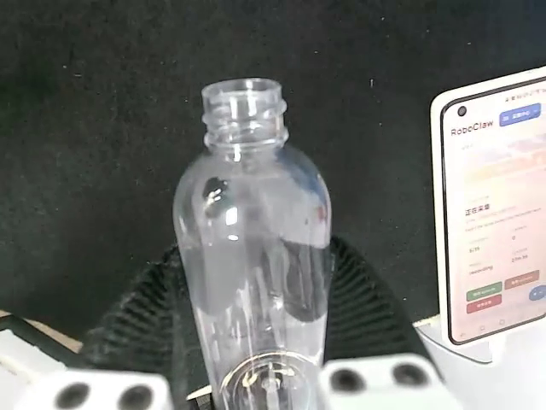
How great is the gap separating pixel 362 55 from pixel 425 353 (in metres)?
0.139

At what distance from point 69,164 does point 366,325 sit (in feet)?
0.482

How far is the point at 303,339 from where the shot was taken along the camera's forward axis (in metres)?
0.120

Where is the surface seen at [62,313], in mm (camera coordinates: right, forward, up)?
(-105, 199, -57)

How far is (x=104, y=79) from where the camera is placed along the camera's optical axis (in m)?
0.166

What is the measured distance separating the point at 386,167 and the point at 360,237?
4.1 cm

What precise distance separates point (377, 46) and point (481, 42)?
53 millimetres

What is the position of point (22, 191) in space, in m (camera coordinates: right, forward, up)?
(-0.111, 0.175, 0.004)

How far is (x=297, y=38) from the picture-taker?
0.173 m

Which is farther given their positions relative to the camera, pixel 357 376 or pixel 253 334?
pixel 253 334

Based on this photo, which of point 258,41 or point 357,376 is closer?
point 357,376

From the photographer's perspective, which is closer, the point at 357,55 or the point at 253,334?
the point at 253,334

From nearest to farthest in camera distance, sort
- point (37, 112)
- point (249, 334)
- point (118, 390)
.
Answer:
point (118, 390)
point (249, 334)
point (37, 112)

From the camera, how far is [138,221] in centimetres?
18.9

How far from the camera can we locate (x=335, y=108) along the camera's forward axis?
0.187 meters

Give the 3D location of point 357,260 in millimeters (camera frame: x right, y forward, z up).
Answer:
(27, 116, -18)

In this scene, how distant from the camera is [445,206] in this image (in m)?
0.212

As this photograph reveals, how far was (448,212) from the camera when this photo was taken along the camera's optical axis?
21.2 centimetres

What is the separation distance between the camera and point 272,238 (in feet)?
0.362

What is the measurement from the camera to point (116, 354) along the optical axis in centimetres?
8.5

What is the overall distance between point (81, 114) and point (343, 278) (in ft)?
0.433

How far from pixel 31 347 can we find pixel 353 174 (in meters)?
0.186

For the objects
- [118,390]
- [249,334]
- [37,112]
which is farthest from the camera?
[37,112]
